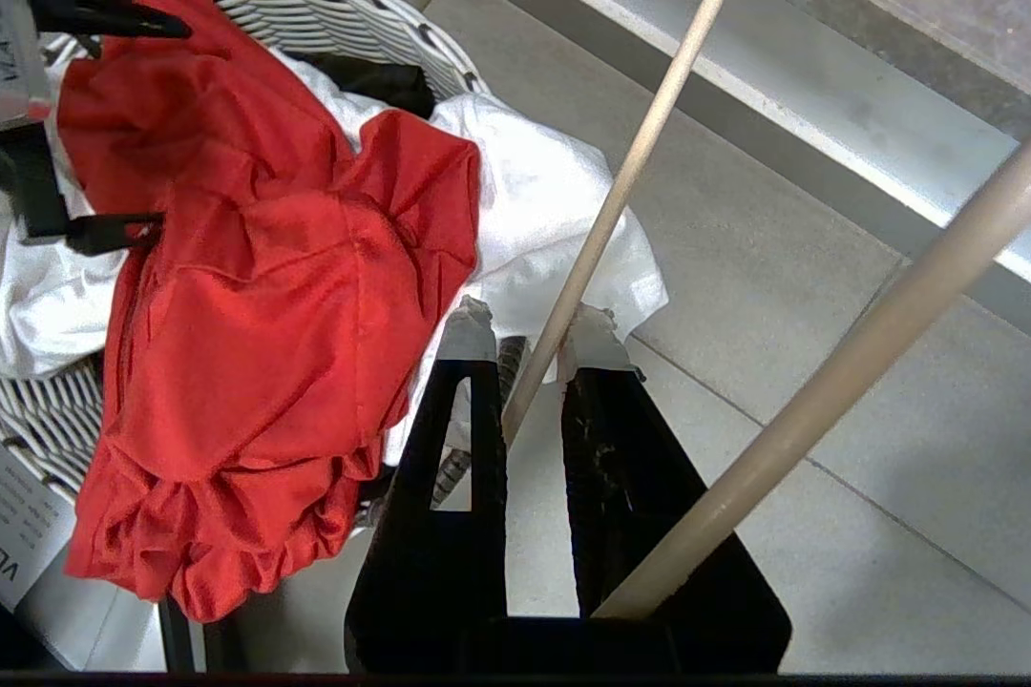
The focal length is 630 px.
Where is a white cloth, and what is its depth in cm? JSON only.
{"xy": [545, 177], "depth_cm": 31.7}
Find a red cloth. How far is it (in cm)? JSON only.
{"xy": [286, 294], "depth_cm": 27.5}
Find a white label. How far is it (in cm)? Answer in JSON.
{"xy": [2, 521], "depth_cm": 45.8}
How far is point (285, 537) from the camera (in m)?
0.31
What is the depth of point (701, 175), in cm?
66.5
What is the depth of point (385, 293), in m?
0.27
